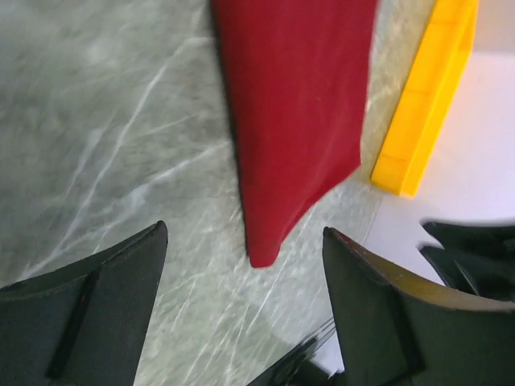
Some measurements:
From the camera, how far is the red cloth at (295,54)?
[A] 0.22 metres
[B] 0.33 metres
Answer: [A] 0.22 metres
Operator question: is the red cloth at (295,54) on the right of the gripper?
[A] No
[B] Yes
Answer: [B] Yes
